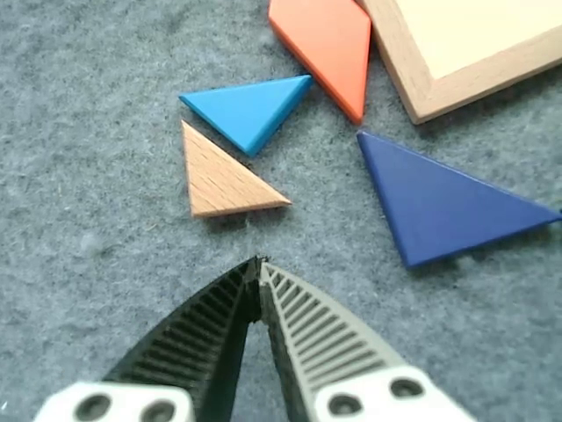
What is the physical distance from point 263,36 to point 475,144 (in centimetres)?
8.3

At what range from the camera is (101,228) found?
150 millimetres

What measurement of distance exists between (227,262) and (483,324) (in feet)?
0.283

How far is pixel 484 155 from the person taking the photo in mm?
131

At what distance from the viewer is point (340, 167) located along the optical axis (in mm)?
138

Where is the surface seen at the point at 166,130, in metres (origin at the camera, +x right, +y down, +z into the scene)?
(-0.043, -0.030, 0.149)

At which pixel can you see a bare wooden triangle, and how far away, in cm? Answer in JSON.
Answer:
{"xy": [221, 176], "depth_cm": 13.4}

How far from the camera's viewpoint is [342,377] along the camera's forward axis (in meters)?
0.077

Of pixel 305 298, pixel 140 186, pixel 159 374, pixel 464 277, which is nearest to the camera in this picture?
pixel 159 374

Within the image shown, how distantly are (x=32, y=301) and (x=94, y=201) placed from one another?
4.5cm

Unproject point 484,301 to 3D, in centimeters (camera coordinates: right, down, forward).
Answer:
(6.5, 2.8, 12.7)

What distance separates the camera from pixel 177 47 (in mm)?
151

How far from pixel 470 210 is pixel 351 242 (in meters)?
0.038

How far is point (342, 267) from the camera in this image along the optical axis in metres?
0.135

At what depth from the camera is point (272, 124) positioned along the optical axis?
0.442 feet

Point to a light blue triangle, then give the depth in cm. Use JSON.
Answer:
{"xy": [248, 108], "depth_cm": 13.5}

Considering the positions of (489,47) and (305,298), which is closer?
(305,298)

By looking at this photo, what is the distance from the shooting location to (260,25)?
0.482 ft

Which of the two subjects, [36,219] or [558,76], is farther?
[36,219]
